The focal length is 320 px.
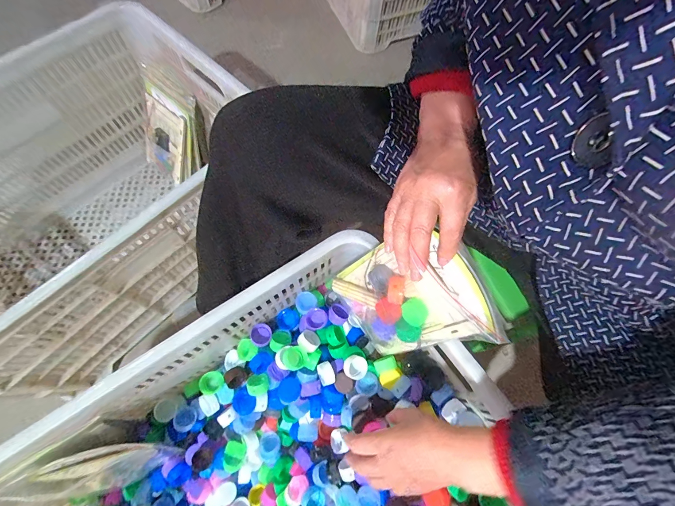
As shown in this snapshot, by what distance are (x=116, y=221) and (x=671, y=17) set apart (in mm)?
899

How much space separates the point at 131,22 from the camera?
57.9 cm

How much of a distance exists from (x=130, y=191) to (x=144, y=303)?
353 millimetres

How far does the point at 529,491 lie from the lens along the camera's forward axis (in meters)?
0.266

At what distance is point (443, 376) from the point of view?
458 millimetres

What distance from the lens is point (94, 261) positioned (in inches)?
16.16

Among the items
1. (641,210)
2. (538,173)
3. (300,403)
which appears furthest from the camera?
(300,403)

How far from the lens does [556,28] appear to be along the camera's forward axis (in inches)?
6.57

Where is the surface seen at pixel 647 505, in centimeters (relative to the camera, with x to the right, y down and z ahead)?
(21.8, 17.8, 22.4)

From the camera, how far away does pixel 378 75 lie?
1228 mm

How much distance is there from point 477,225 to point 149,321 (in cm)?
61.7

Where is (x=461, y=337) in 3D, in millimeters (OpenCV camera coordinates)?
(137, 94, 353)

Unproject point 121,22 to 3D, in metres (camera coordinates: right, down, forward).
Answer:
(-0.389, -0.415, 0.571)

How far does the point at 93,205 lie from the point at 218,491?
2.218 feet

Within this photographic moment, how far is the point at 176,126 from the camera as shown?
68.0cm

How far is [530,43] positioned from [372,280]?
0.280m

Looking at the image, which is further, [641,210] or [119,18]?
[119,18]

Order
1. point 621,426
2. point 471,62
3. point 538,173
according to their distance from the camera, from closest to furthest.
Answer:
1. point 538,173
2. point 471,62
3. point 621,426

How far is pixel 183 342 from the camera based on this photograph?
376 millimetres

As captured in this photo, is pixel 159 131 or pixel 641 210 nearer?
pixel 641 210

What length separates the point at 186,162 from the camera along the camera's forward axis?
0.722 meters
